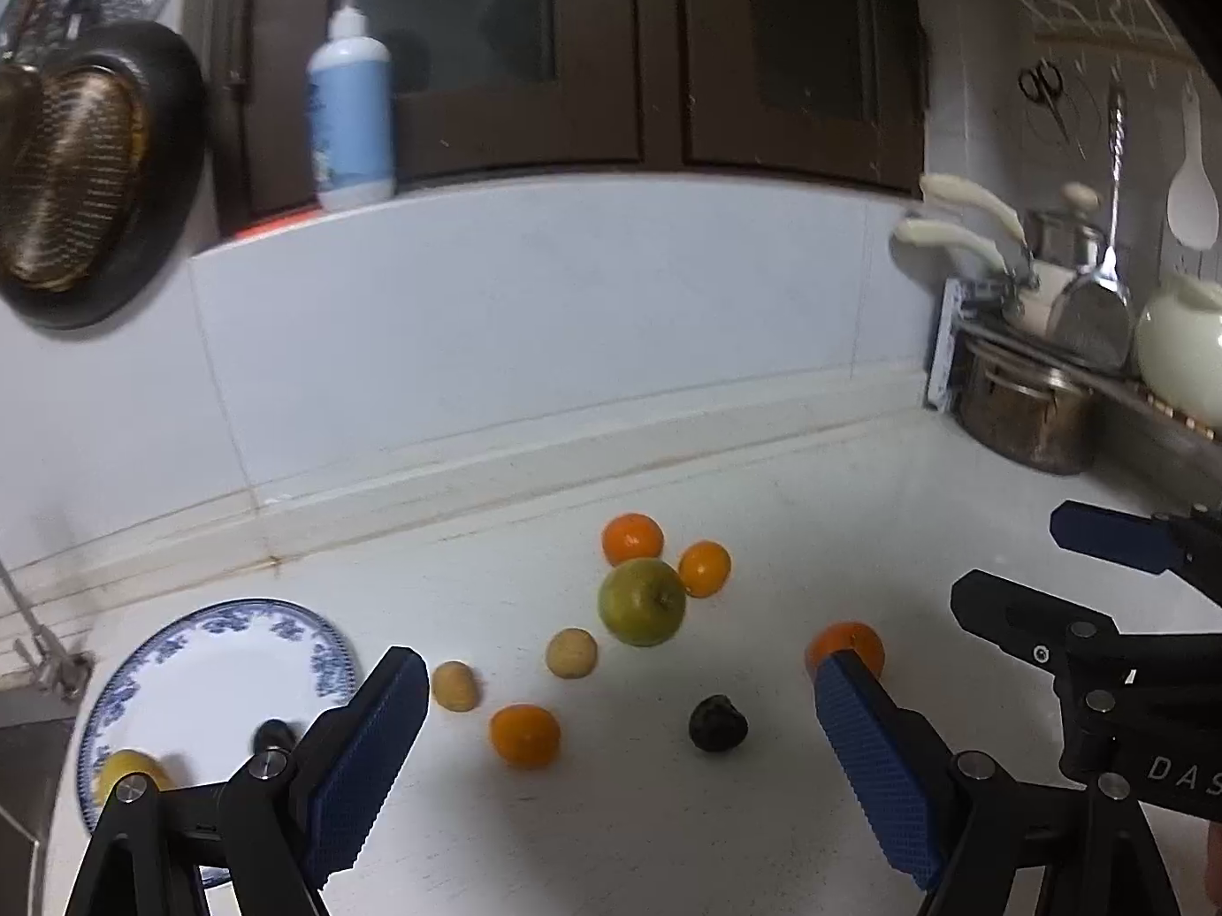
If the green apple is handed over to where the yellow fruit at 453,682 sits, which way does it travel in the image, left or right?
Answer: Left
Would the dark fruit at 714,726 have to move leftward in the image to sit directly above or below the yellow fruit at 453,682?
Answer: Yes
